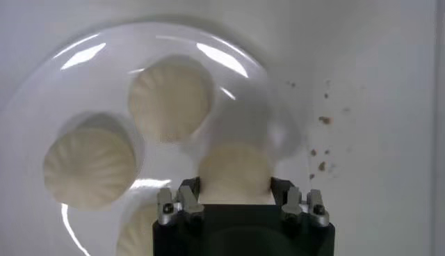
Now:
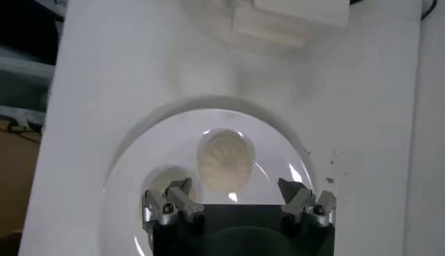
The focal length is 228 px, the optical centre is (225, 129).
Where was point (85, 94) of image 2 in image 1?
out of view
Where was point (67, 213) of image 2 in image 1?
out of view
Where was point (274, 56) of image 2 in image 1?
out of view
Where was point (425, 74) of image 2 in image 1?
out of view
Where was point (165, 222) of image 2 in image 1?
on the gripper
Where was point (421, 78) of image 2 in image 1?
out of view
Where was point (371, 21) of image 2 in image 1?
out of view
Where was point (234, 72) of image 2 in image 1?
out of view
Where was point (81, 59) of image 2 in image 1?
out of view
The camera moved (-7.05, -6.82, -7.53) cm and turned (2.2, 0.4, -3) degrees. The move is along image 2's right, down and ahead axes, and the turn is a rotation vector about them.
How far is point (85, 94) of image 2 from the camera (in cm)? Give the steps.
Match in image 1: out of view, so can't triangulate
Depth ~ 33.0 cm
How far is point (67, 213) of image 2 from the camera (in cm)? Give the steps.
Match in image 1: out of view, so can't triangulate
Depth ~ 31.8 cm
